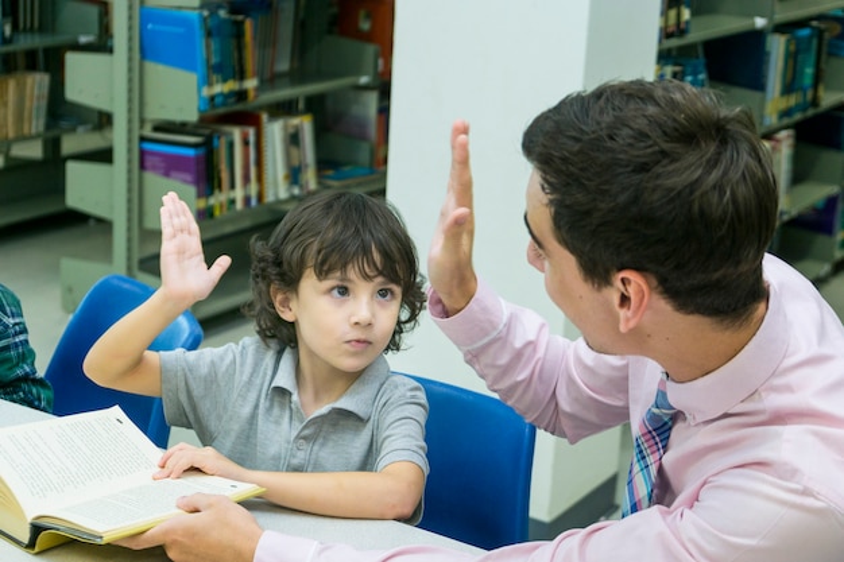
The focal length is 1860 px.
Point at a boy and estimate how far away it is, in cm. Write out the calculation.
Pixel: (294, 364)
Edges: (165, 197), (418, 518)
Apparent size = sqrt((418 - 165)**2 + (518 - 197)**2) = 409 px
True size ~ 45.1 cm
Depth = focal length * true size / apparent size = 1860 * 45.1 / 409 = 205.1 cm
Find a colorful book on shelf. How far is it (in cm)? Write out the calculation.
Pixel: (177, 45)
Edges: (150, 6), (211, 105)
Apparent size = sqrt((211 - 150)**2 + (105 - 6)**2) = 116 px
True size ~ 25.0 cm
Depth = focal length * true size / apparent size = 1860 * 25.0 / 116 = 400.9 cm
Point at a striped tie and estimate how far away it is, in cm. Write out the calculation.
Pixel: (649, 452)
Edges: (627, 515), (665, 376)
Apparent size = sqrt((665 - 627)**2 + (515 - 376)**2) = 144 px
True size ~ 14.2 cm
Depth = focal length * true size / apparent size = 1860 * 14.2 / 144 = 183.4 cm
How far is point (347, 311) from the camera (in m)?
2.025
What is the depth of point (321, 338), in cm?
202.5
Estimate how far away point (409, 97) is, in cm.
298.0
